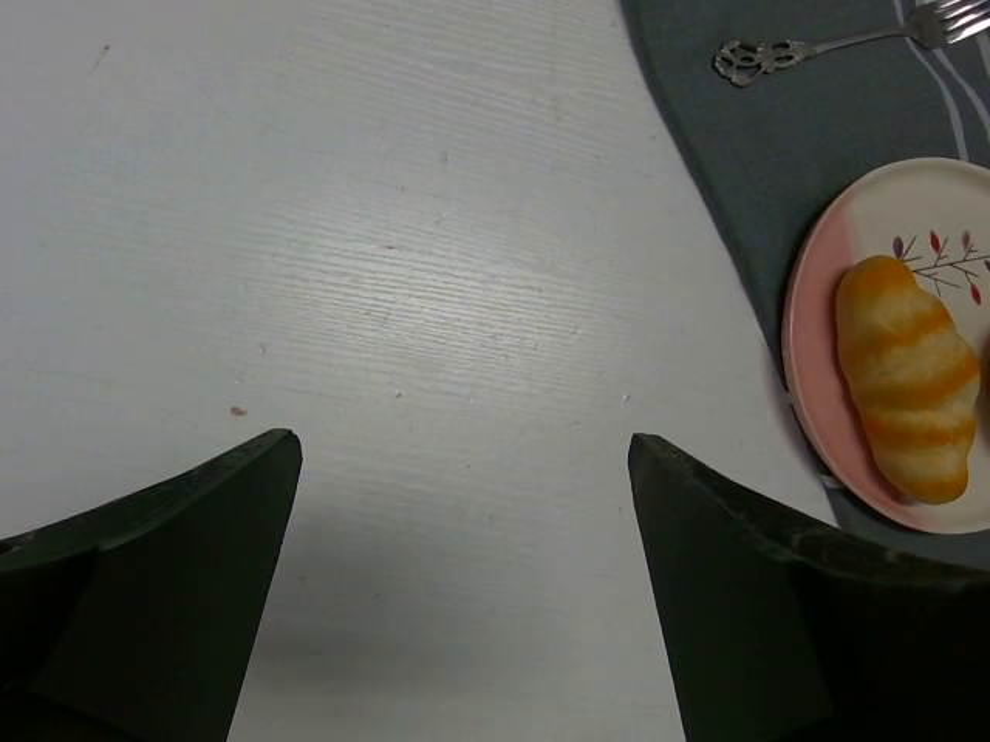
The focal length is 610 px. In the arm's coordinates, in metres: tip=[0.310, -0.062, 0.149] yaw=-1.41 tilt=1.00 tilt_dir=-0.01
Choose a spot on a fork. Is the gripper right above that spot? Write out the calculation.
Fork: at (820, 47)
Where the gripper would land: (399, 440)
Gap right in the picture ≈ 0.229 m
Gap up in the picture ≈ 0.219 m
Picture right, in the arm's axes = (cos(yaw), sin(yaw)) = (cos(-1.41), sin(-1.41)) = (0.160, -0.987)
Picture up, in the arm's axes = (-sin(yaw), cos(yaw)) = (0.987, 0.160)
Move = gap right × picture right + gap up × picture up = 0.229 × (0.160, -0.987) + 0.219 × (0.987, 0.160) = (0.253, -0.191) m
Goal = tip + move = (0.310, -0.062) + (0.253, -0.191) = (0.563, -0.253) m
Distance to move = √(0.253² + (-0.191)²) = 0.317 m
Lined up (within 0.02 m)? 0.317 ≥ 0.02, so no
